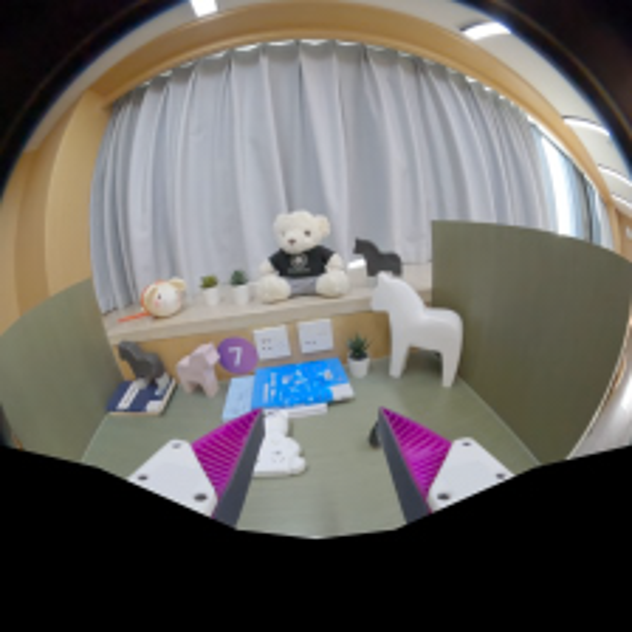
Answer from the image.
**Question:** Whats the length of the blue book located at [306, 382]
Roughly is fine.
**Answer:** 0.23 m

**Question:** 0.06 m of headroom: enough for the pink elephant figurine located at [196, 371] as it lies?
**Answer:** nope

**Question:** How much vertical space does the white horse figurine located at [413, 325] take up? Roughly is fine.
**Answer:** 0.25 m

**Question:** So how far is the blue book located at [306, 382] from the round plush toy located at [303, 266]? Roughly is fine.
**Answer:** 0.31 m

